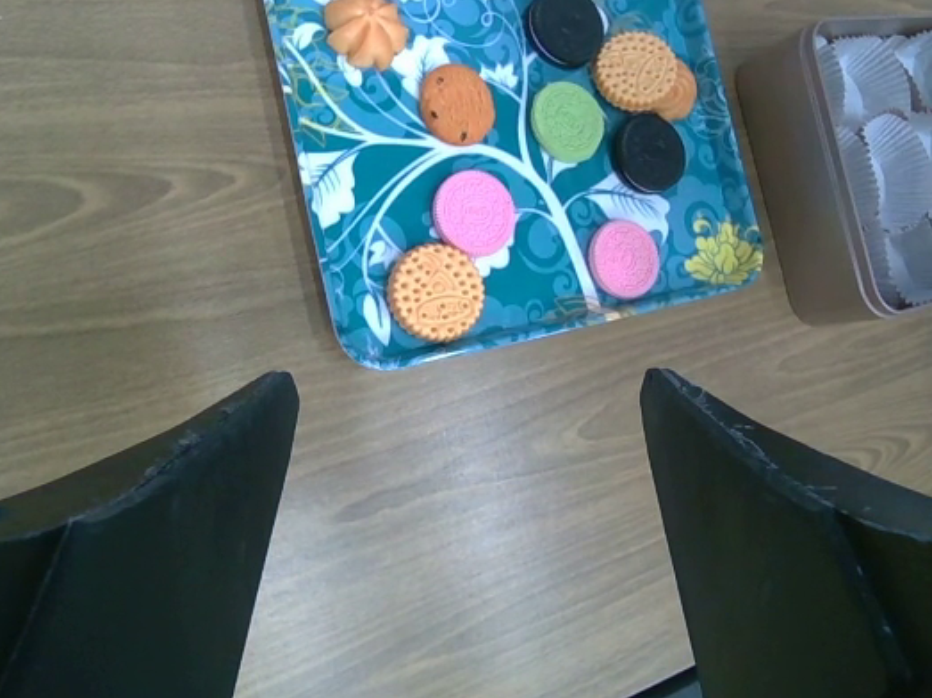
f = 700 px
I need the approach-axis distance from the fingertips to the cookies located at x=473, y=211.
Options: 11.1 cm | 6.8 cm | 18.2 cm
18.2 cm
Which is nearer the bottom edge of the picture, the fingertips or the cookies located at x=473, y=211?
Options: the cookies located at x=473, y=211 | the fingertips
the fingertips
